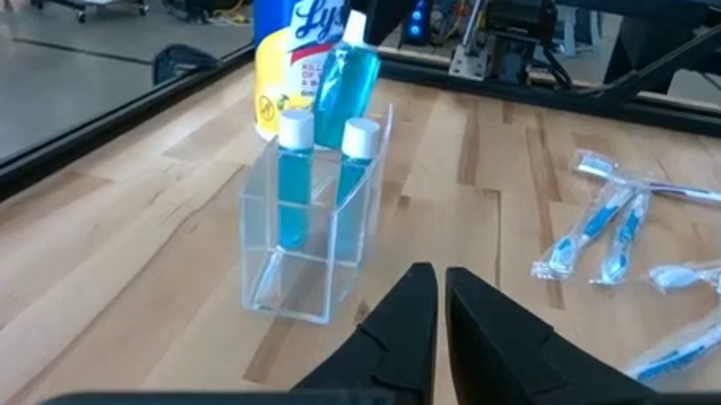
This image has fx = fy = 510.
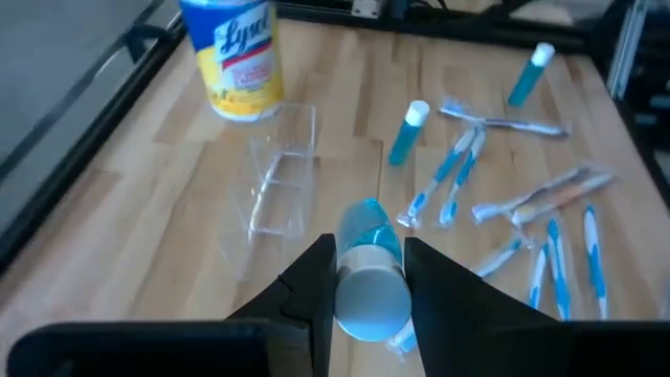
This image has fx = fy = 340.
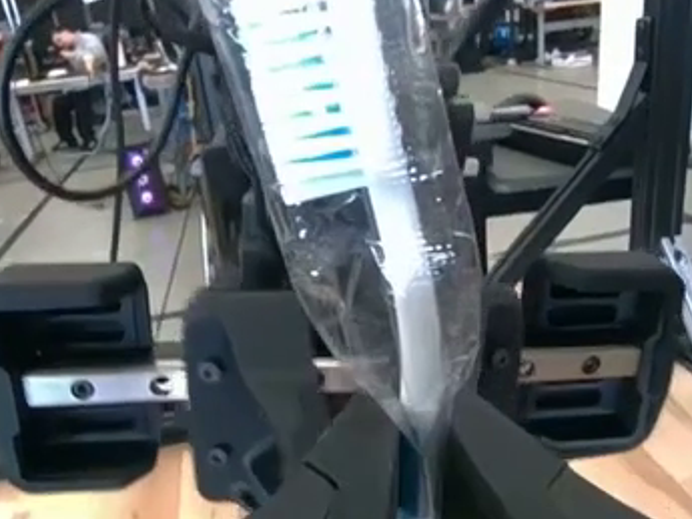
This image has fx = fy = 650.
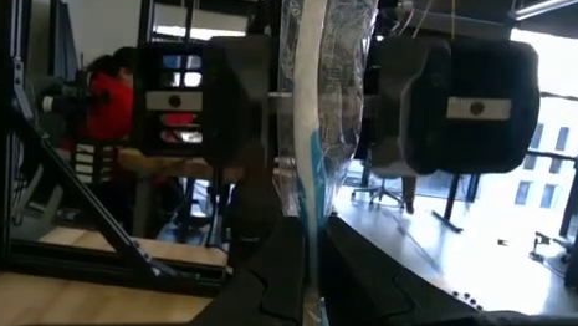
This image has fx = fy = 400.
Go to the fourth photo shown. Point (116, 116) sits 1777 millimeters from the camera.
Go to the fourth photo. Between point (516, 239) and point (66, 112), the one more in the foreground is point (66, 112).
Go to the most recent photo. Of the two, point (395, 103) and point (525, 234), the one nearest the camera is point (395, 103).
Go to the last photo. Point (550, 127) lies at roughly 4355 millimeters from the camera.
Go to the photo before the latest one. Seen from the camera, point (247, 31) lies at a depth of 95 millimeters.
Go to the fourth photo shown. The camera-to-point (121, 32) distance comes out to 3443 millimeters.
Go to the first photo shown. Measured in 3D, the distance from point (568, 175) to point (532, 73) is 266 millimeters.
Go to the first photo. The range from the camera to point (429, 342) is 74 millimeters.
